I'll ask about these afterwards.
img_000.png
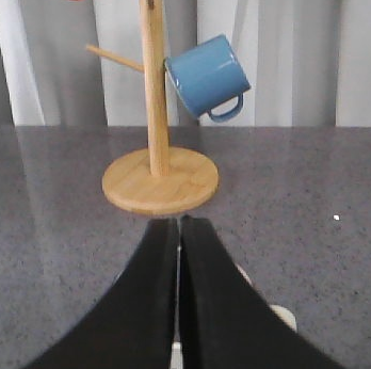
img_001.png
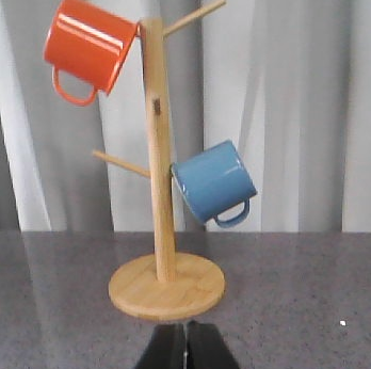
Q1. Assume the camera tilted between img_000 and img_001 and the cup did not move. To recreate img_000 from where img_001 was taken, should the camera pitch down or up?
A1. Down.

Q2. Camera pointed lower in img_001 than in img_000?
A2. No.

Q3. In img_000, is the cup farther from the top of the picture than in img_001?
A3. No.

